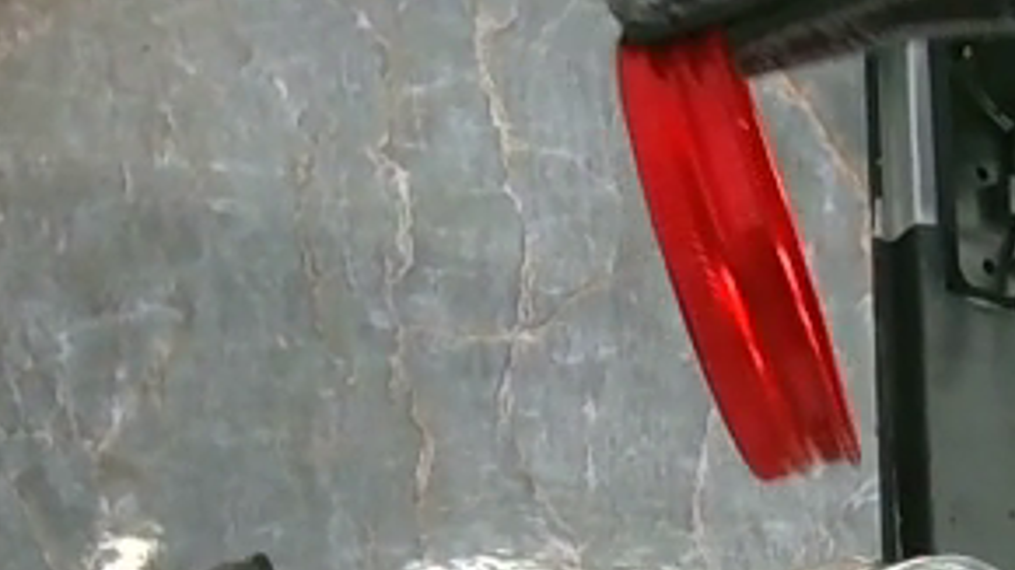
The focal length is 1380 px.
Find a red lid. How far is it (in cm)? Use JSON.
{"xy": [715, 197], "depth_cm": 15.1}
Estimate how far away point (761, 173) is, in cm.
15.3
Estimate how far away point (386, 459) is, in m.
0.398
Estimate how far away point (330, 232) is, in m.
0.409
